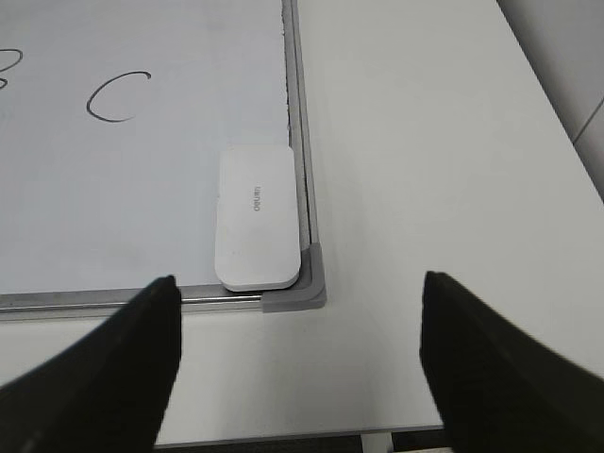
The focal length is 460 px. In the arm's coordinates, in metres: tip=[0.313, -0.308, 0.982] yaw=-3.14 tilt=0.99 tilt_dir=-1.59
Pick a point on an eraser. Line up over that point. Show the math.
Eraser: pixel (256, 217)
Where the gripper would land: (286, 423)
Error right in the image ≈ -0.025 m
Error up in the image ≈ 0.154 m
Image right, in the arm's axes = (cos(yaw), sin(yaw)) = (cos(-3.14), sin(-3.14)) = (-1.000, -0.002)
Image up, in the arm's axes = (-sin(yaw), cos(yaw)) = (0.002, -1.000)
Move = error right * image right + error up * image up = -0.025 * (-1.000, -0.002) + 0.154 * (0.002, -1.000) = (0.025, -0.154) m
Goal = tip + move = (0.313, -0.308) + (0.025, -0.154) = (0.338, -0.462) m
Distance to move = sqrt(0.025^2 + (-0.154)^2) = 0.156 m
Lined up to begin with (within 0.02 m)? 0.156 >= 0.02, so no
